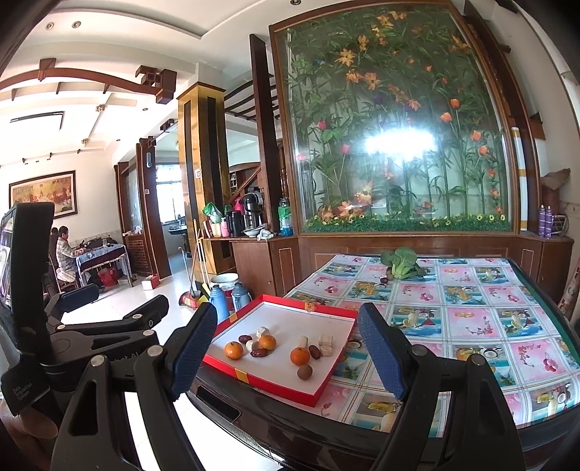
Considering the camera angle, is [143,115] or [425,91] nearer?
[425,91]

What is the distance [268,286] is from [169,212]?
13.056 feet

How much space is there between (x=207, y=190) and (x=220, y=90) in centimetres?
127.3

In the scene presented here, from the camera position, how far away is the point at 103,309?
6.779 ft

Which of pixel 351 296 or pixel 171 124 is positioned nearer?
pixel 351 296

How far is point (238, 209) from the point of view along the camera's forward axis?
82.88 inches

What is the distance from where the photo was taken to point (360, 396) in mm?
254

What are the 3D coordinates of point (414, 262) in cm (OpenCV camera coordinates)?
(39.2, 5.3, 61.0)

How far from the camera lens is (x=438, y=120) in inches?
43.09

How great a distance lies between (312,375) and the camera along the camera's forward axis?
1.016 feet

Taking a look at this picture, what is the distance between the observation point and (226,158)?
90.31 inches

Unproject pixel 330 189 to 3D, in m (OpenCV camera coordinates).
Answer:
(0.319, -0.416, 1.620)

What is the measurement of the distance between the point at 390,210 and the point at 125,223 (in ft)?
15.131

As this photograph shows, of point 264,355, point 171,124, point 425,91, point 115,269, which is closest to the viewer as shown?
point 264,355

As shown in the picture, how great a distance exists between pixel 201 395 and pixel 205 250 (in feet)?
6.706

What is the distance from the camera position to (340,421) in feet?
0.710

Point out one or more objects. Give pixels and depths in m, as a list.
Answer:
- brown round fruit (305, 372): 0.301 m
- red-rimmed white tray (344, 315): 0.467 m
- table (471, 318): 0.352 m
- green leafy vegetable (400, 262): 0.633 m

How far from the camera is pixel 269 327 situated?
1.501ft
